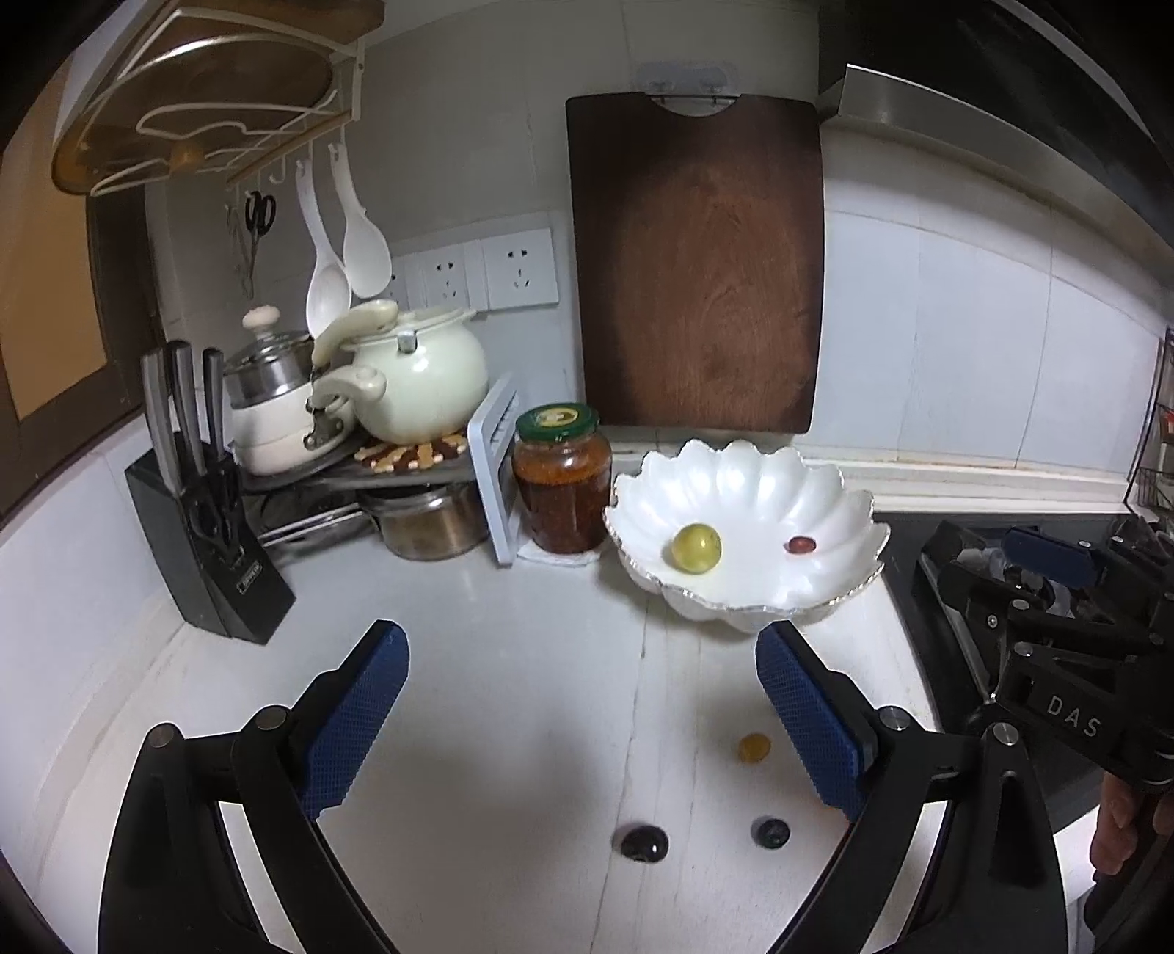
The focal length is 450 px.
To put the wooden cutting board @ [698, 216] at the green round fruit @ [695, 548], which way in the frame must it move? Answer with up or down.
Answer:
Down.
Is the measured width of the sauce jar below 20 centimetres? Answer yes or no.
Answer:
Yes.
vertically in the picture, does the sauce jar go down or up to reach the knife block @ [238, 594]?
Answer:
Down.
To place the green round fruit @ [695, 548] at the dark cherry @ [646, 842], would a person move it down or up in the picture?
Answer:
Down.
With the camera as the reference point, is the wooden cutting board @ [698, 216] closer or farther than the dark cherry?
Answer:
Farther.
The wooden cutting board @ [698, 216]: which way does the knife block @ [238, 594] have to move to get there, right or left?
Answer:
Right.
The green round fruit @ [695, 548] is fixed in place; which horizontal direction should the knife block @ [238, 594] be shifted to reach it?
Answer:
Right.
When the knife block @ [238, 594] is moved to the sauce jar, does it go right or left in the photo?
Answer:
Right.
